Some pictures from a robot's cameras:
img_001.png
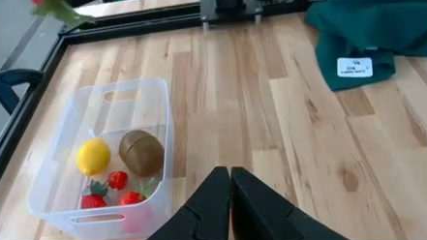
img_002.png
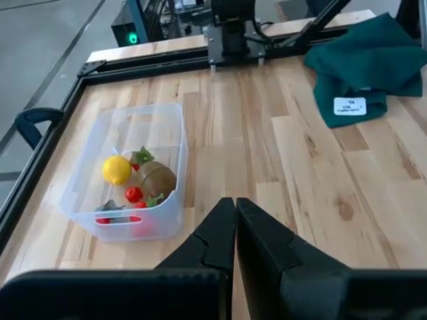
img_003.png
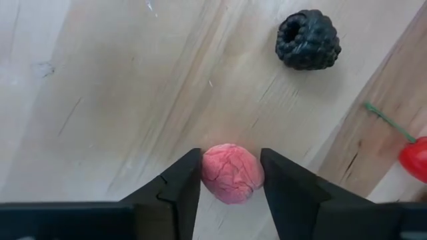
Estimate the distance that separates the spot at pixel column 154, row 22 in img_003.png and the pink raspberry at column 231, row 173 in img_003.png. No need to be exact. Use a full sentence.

The 3D distance between the spot at pixel column 154, row 22 in img_003.png and the pink raspberry at column 231, row 173 in img_003.png comes to 7 centimeters.

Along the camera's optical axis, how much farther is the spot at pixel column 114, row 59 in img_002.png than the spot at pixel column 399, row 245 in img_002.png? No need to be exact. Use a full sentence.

Subtracting the depth of the spot at pixel column 399, row 245 in img_002.png from that of the spot at pixel column 114, row 59 in img_002.png gives 42 centimeters.

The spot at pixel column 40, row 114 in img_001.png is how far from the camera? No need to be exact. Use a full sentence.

The z-distance from the camera to the spot at pixel column 40, row 114 in img_001.png is 54 centimeters.

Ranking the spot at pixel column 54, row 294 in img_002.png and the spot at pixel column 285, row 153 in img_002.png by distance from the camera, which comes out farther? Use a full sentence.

From the camera's viewpoint, the farther of the spot at pixel column 54, row 294 in img_002.png and the spot at pixel column 285, row 153 in img_002.png is the spot at pixel column 285, row 153 in img_002.png.

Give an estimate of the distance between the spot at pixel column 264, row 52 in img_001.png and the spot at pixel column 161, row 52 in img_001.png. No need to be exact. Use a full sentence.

Going straight from the spot at pixel column 264, row 52 in img_001.png to the spot at pixel column 161, row 52 in img_001.png covers 21 centimeters.

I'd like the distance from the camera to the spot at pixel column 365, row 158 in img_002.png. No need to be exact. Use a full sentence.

The spot at pixel column 365, row 158 in img_002.png has a depth from the camera of 43 centimeters.

